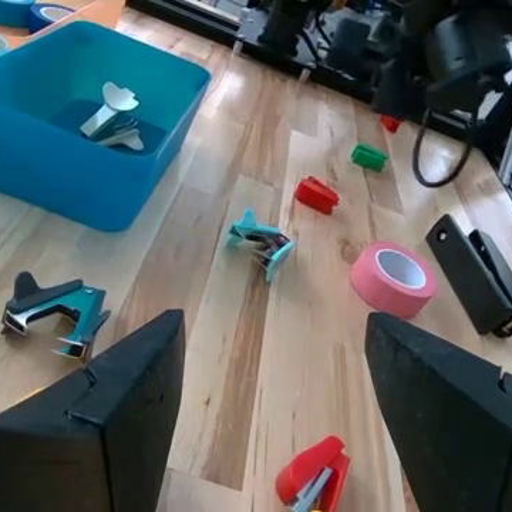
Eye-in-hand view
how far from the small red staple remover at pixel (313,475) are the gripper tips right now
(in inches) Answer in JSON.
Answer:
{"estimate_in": 5.5}
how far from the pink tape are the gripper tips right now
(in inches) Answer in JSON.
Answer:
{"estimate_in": 10.7}
